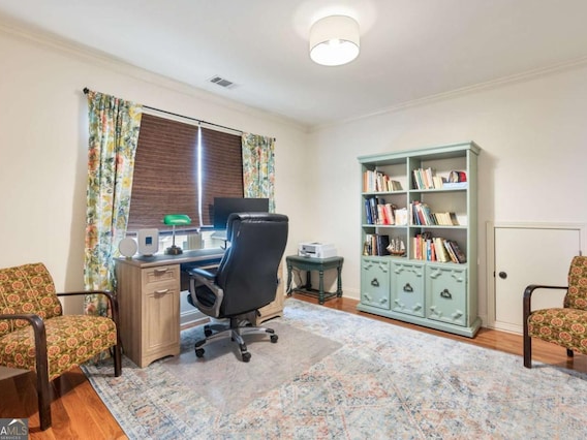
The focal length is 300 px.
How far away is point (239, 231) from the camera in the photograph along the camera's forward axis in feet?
6.95

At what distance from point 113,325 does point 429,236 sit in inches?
118

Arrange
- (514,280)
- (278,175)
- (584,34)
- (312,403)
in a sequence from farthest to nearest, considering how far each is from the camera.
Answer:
(278,175)
(514,280)
(584,34)
(312,403)

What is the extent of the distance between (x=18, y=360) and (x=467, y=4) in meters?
3.31

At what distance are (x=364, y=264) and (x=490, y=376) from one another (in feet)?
5.46

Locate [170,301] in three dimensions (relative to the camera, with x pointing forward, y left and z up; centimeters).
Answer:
(239, 98, -65)

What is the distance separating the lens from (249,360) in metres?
2.33

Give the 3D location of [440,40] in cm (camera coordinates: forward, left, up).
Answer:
(227, -111, 135)

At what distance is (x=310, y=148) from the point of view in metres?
4.59

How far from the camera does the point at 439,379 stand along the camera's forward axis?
2.05m

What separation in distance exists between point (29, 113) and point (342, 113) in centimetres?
316

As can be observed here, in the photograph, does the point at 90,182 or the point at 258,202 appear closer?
the point at 90,182

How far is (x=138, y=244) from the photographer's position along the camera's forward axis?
96.8 inches

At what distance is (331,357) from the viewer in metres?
2.39

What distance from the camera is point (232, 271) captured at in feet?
7.26

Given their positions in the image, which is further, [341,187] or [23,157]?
[341,187]

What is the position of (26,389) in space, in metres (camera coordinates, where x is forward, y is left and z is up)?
(1.98, 1.76, -1.12)

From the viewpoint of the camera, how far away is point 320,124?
4.43m

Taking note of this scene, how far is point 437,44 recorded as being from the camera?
2.32 m

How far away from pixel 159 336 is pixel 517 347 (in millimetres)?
2958

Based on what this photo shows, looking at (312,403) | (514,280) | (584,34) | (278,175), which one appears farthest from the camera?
(278,175)

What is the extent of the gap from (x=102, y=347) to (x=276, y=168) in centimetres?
285

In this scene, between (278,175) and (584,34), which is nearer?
(584,34)
